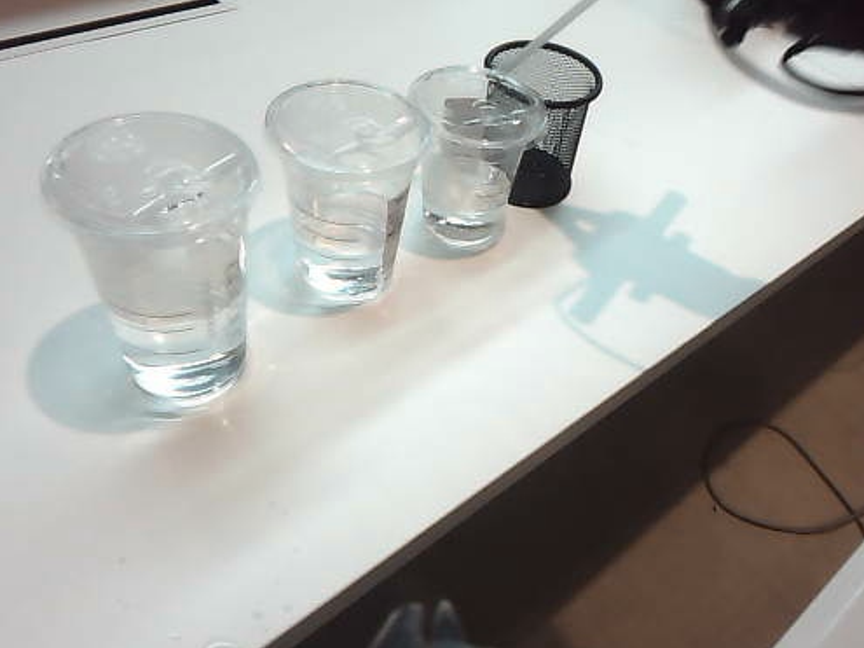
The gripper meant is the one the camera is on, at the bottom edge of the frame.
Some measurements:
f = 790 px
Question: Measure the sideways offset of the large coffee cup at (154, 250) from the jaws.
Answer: Best guess: 15.3 cm to the left.

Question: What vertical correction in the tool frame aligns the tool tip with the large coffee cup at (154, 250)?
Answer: Shift 6.8 cm down.

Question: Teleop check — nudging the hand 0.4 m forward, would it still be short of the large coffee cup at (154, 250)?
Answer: nope

